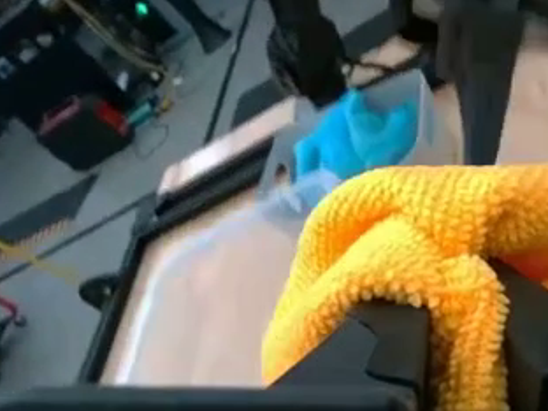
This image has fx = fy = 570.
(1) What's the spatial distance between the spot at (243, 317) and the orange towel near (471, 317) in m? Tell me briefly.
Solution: ~0.58 m
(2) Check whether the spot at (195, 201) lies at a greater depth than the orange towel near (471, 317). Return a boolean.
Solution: True
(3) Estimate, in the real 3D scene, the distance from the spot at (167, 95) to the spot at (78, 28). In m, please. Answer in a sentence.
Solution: That's roughly 0.94 m.
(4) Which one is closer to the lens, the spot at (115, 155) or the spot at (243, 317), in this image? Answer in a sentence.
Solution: That would be the spot at (243, 317).
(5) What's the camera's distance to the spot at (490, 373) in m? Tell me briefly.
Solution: Around 0.07 m.
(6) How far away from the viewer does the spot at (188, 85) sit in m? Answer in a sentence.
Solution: The camera is 4.34 m from the spot at (188, 85).
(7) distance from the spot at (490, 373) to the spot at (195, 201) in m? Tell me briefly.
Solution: Just about 0.80 m.
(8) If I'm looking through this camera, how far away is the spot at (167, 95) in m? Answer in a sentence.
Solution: It's about 4.46 m away.
